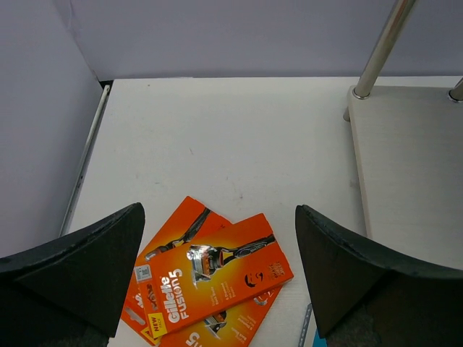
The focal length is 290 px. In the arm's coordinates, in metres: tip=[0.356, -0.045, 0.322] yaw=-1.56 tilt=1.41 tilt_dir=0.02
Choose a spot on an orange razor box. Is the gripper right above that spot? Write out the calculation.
Orange razor box: at (232, 264)
Where the gripper would land: (235, 287)
Gap right in the picture: about -0.005 m
Gap up in the picture: about 0.029 m
Picture right, in the arm's axes = (cos(yaw), sin(yaw)) = (cos(-1.56), sin(-1.56)) = (0.011, -1.000)
Picture up, in the arm's axes = (-sin(yaw), cos(yaw)) = (1.000, 0.011)
Move = gap right * picture right + gap up * picture up = -0.005 * (0.011, -1.000) + 0.029 * (1.000, 0.011) = (0.029, 0.005) m
Target = tip + move = (0.356, -0.045) + (0.029, 0.005) = (0.385, -0.040) m
Distance to move = sqrt(0.029^2 + 0.005^2) = 0.029 m
Lined up (within 0.02 m)? 0.029 >= 0.02, so no
